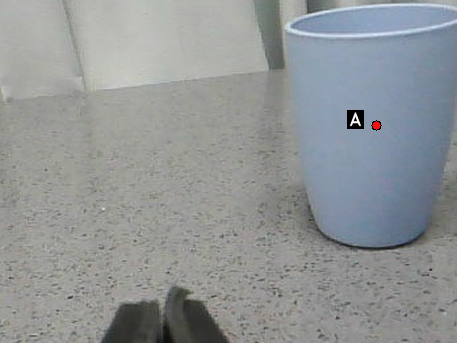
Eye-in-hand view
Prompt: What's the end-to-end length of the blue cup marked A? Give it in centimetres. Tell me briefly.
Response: Around 12.1 cm long.

